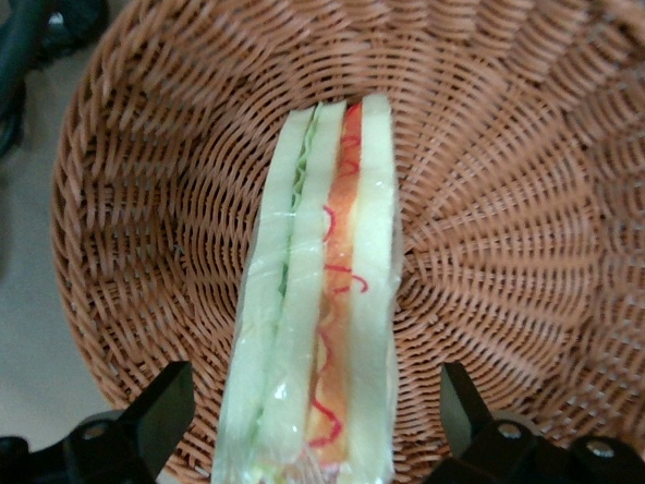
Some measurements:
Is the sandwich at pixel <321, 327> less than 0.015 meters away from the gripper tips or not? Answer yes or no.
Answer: no
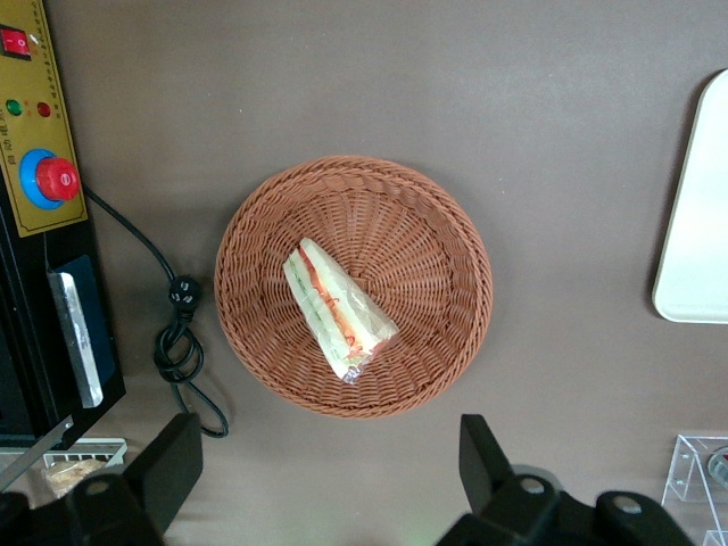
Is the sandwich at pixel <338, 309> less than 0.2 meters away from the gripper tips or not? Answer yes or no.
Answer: no
